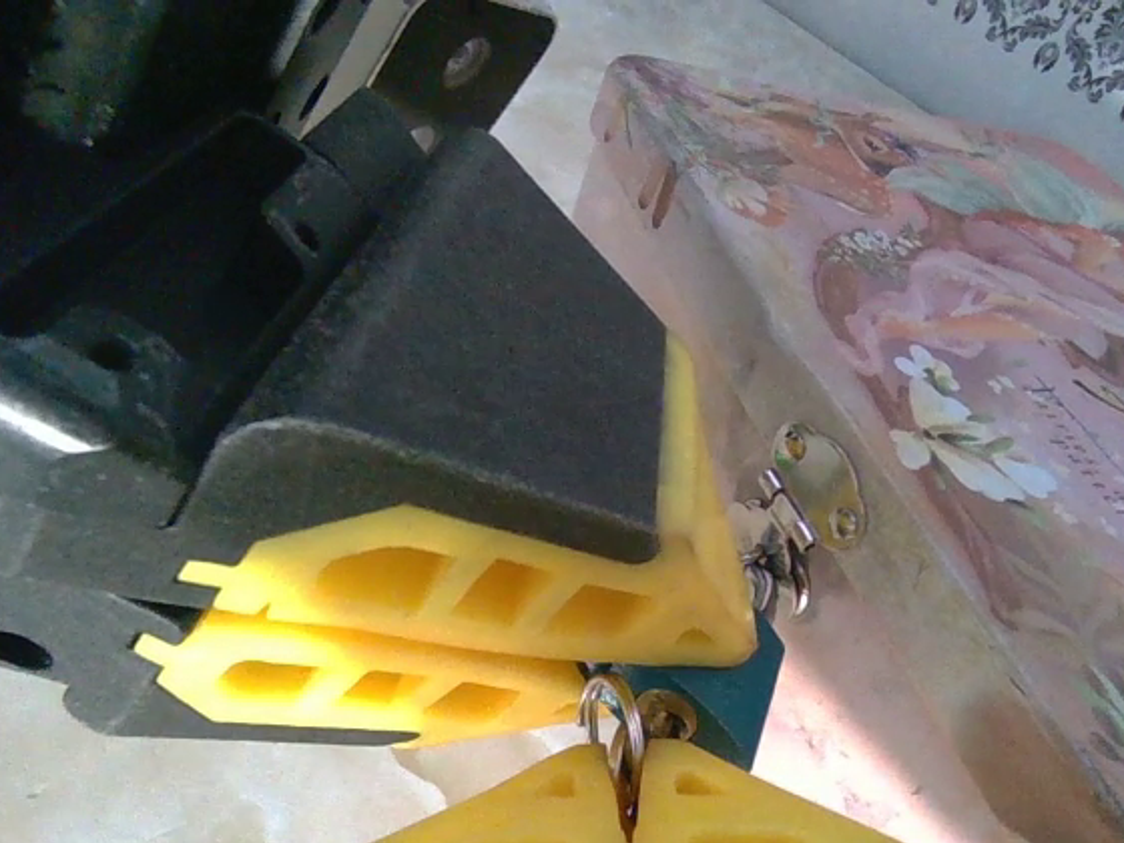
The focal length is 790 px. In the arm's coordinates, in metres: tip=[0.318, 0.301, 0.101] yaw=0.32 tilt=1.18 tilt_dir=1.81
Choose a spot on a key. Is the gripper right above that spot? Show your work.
Key: pixel (629, 775)
Where the gripper would land: (621, 788)
Offset right in the image ≈ -0.002 m
Offset up in the image ≈ -0.003 m
Image right, in the arm's axes = (cos(yaw), sin(yaw)) = (cos(0.32), sin(0.32)) = (0.949, 0.315)
Image up, in the arm's axes = (-sin(yaw), cos(yaw)) = (-0.315, 0.949)
Move = offset right · image right + offset up · image up = -0.002 · (0.949, 0.315) + (-0.003) · (-0.315, 0.949) = (-0.001, -0.003) m
Goal = tip + move = (0.318, 0.301) + (-0.001, -0.003) = (0.317, 0.298) m
Length of the move = √((-0.001)² + (-0.003)²) = 0.003 m
Lined up (within 0.02 m)? 0.003 < 0.02, so yes
